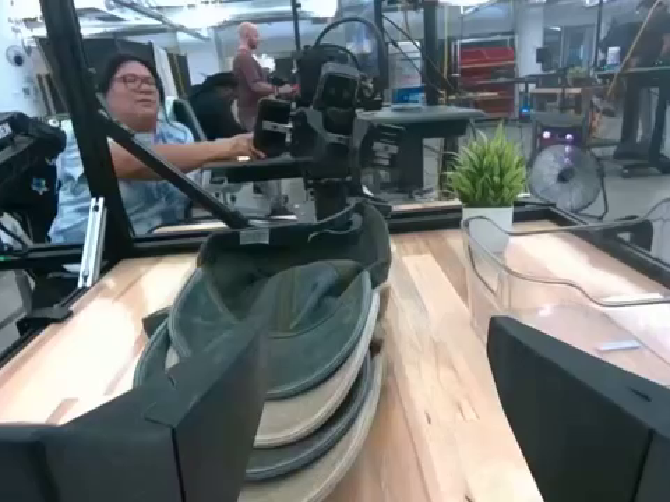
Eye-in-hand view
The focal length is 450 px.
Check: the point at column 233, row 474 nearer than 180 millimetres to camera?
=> Yes
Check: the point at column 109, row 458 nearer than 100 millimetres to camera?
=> Yes
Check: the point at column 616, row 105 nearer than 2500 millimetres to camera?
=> No
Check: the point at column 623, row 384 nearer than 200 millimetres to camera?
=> Yes
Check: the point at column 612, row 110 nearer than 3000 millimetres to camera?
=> No
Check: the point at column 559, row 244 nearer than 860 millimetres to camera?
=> Yes
